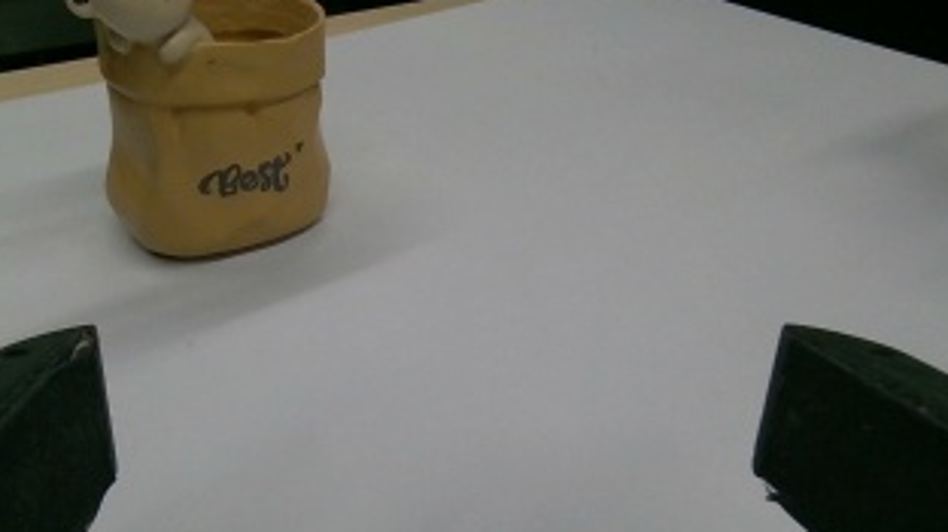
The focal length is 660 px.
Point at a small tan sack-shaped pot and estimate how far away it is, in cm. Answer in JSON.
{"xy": [220, 165], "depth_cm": 22.1}
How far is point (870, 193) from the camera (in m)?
0.32
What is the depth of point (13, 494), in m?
0.07
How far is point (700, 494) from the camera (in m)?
0.18
